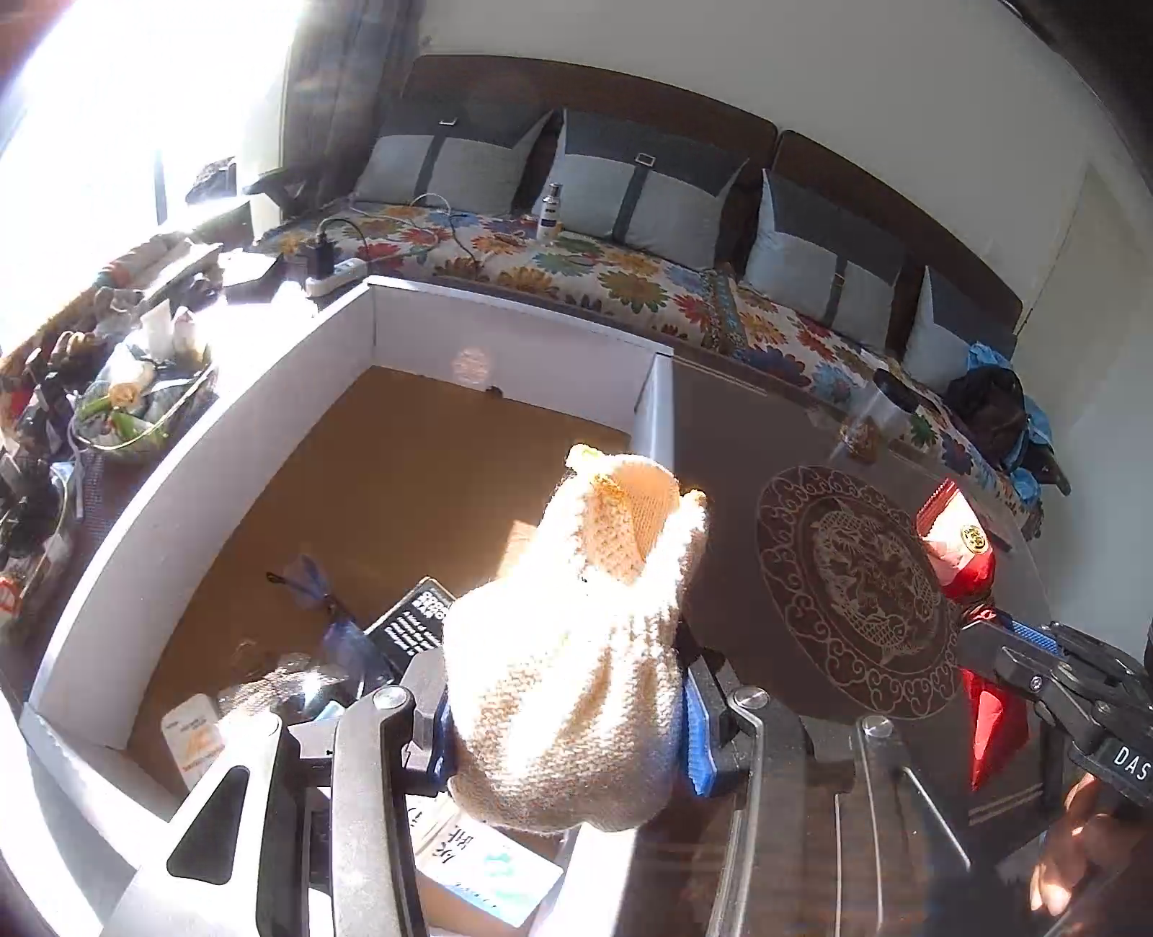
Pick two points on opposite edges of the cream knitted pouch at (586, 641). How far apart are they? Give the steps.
Real size ≈ 5.4 cm
Edge pixels: (444, 624), (675, 652)
Size in pixels = sqrt((675 - 444)^2 + (652 - 624)^2) = 233 px
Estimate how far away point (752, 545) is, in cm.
39.4
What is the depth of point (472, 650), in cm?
9.2
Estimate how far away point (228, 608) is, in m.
0.241
